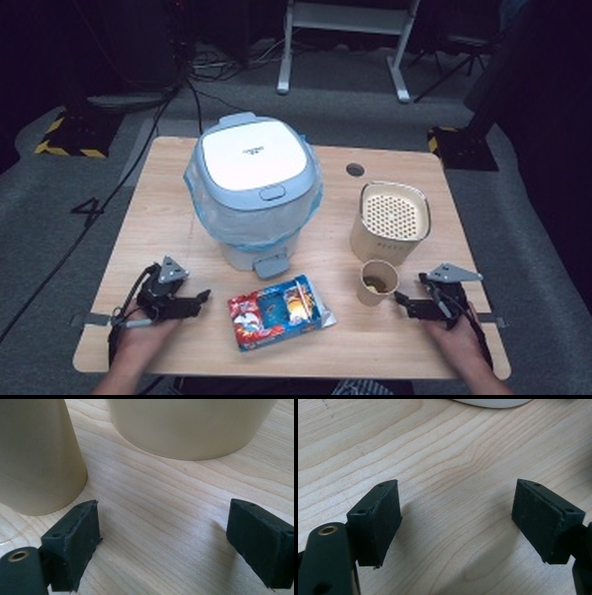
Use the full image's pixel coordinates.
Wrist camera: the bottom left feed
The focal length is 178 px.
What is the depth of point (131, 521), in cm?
10.8
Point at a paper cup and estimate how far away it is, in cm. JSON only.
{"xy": [25, 456], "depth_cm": 7.0}
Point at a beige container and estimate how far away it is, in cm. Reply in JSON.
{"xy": [192, 427], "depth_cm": 10.6}
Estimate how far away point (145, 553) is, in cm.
9.8
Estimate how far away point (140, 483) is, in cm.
12.1
